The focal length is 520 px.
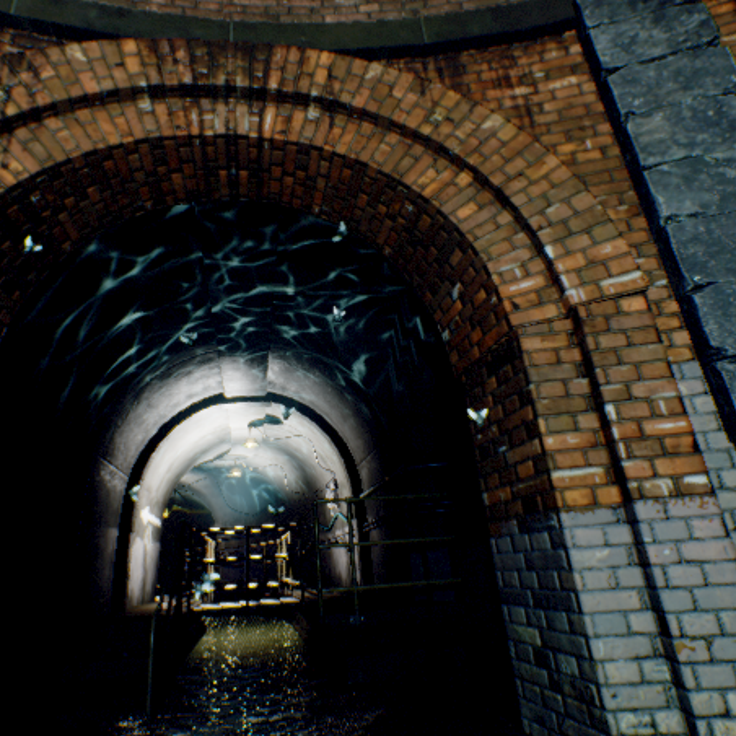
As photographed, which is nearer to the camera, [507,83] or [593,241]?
[593,241]

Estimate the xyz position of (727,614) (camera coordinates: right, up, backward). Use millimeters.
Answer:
(1500, -1031, -2401)

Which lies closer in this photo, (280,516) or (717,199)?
(717,199)

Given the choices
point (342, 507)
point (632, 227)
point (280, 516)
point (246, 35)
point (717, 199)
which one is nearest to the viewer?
point (717, 199)

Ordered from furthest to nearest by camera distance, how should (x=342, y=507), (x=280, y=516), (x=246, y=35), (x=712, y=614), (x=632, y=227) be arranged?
1. (x=280, y=516)
2. (x=342, y=507)
3. (x=246, y=35)
4. (x=632, y=227)
5. (x=712, y=614)

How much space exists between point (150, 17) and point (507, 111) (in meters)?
2.56

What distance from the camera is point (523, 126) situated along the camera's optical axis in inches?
137

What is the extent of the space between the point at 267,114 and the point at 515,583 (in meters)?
3.36

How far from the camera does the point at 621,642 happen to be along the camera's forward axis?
2.53 metres

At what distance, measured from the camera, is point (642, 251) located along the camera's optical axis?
3.10m

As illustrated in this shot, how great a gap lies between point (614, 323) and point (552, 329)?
0.31 meters

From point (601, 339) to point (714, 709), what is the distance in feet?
5.32

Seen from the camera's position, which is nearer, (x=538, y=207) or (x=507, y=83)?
(x=538, y=207)

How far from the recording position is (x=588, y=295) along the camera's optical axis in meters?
2.91

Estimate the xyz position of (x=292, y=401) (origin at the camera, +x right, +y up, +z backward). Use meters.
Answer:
(-1.59, -0.66, -10.63)

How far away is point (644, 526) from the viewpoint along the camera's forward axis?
2.54 m

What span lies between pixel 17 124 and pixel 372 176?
7.24ft

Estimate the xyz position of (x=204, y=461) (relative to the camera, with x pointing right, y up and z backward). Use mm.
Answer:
(-5350, -2995, -16670)

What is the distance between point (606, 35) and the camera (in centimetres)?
341

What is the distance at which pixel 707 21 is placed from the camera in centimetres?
329

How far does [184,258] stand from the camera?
5.71m

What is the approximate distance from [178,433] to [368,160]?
9217 mm

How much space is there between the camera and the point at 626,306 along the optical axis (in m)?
2.89
